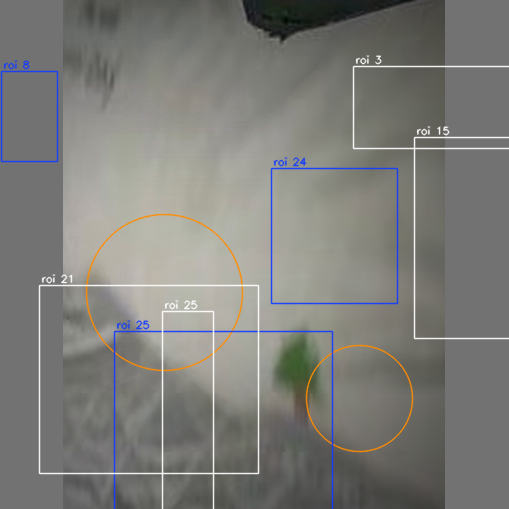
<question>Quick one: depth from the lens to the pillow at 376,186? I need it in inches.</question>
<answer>13.7</answer>
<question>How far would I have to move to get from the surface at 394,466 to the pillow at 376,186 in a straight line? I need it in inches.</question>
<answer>5.5</answer>
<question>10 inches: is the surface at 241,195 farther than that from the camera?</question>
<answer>Yes.</answer>
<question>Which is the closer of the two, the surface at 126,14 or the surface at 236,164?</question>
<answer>surface at 236,164</answer>
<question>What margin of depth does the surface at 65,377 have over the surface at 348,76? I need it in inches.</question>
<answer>20.5</answer>
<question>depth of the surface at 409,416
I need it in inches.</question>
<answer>13.9</answer>
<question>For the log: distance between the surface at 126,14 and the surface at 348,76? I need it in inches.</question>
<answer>9.3</answer>
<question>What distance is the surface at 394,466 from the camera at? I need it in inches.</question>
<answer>14.6</answer>
